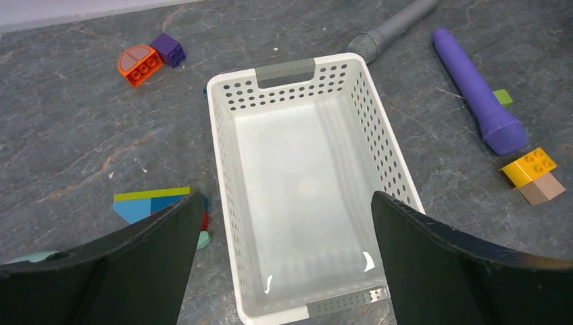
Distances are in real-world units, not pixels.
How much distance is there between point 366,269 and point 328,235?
0.06m

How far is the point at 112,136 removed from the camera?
433 millimetres

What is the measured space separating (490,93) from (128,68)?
0.54 metres

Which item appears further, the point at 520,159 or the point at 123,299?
the point at 520,159

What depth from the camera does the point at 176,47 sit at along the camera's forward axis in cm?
46.3

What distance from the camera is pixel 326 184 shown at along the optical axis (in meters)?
0.40

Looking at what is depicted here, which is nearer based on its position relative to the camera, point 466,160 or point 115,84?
point 466,160

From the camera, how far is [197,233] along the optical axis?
0.14 m

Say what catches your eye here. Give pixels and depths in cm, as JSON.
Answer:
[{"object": "white basket", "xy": [216, 135], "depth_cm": 34.1}]

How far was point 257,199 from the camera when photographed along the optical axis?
1.299 feet

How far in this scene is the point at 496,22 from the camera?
0.53 meters

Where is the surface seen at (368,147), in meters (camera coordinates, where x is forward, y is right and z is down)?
(0.414, 0.110, -0.022)

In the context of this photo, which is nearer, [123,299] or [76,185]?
[123,299]

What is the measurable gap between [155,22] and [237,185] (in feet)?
1.17

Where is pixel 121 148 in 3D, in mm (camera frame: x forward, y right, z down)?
(426, -249, -22)

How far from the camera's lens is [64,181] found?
40.6 centimetres

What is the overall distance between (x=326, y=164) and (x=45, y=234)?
1.258 feet

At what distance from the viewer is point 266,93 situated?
0.41 m
